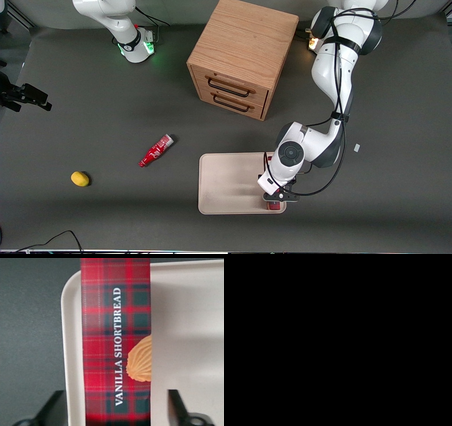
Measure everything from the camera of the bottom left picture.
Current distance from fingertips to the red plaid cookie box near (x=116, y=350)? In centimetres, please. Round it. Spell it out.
five centimetres
